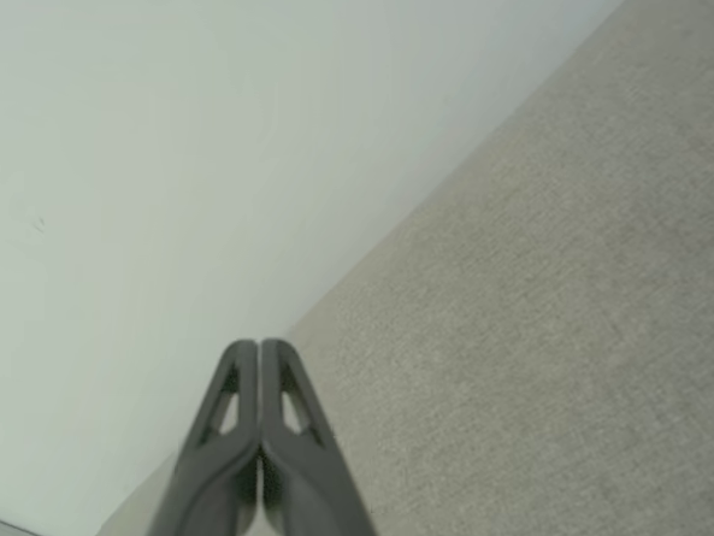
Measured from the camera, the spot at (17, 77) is 56.5 centimeters away.
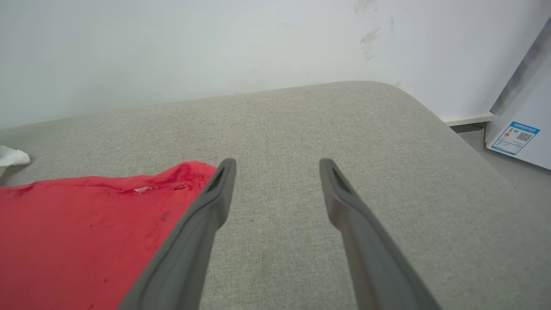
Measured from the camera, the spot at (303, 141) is 26.2 centimeters away.
